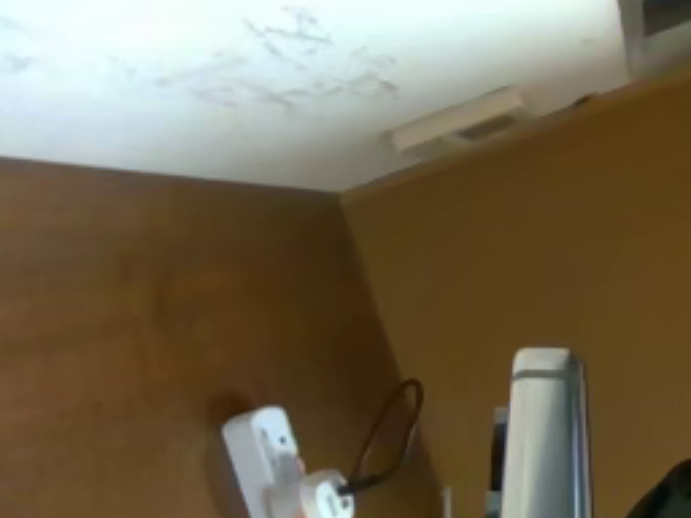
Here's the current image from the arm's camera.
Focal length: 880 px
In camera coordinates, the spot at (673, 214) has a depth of 35.7in.
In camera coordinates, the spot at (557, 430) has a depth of 3.3in.
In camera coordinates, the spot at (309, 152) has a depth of 30.5in.
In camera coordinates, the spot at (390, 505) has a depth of 34.5in.
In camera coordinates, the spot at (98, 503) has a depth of 20.5in.
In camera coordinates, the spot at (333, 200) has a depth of 40.5in.
